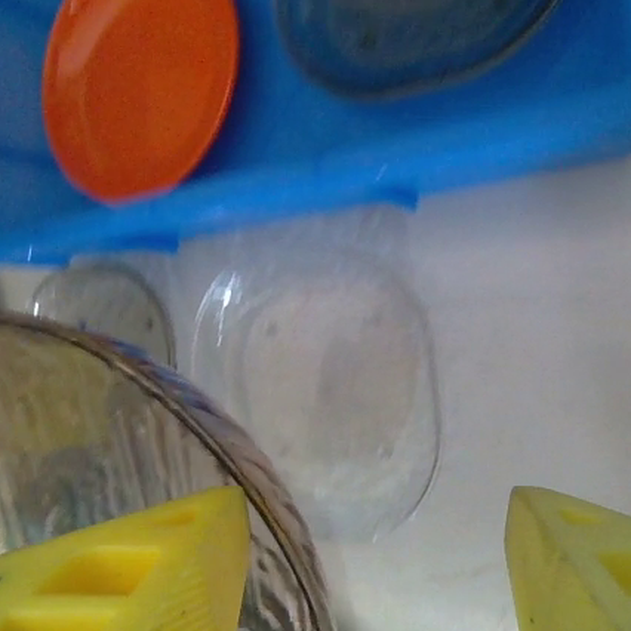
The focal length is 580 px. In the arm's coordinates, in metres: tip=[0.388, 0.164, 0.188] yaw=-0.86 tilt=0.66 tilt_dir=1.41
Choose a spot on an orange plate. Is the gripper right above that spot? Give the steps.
Orange plate: pixel (141, 64)
Going straight down, the gripper lands at: (558, 395)
Gap right in the image: about -0.236 m
Gap up in the image: about 0.183 m
Image right, in the arm's axes = (cos(yaw), sin(yaw)) = (cos(-0.86), sin(-0.86)) = (0.652, -0.758)
Image up, in the arm's axes = (-sin(yaw), cos(yaw)) = (0.758, 0.652)
Move = gap right * image right + gap up * image up = -0.236 * (0.652, -0.758) + 0.183 * (0.758, 0.652) = (-0.015, 0.298) m
Goal = tip + move = (0.388, 0.164) + (-0.015, 0.298) = (0.373, 0.462) m
Distance to move = sqrt((-0.015)^2 + 0.298^2) = 0.298 m
Lined up (within 0.02 m)? 0.298 >= 0.02, so no
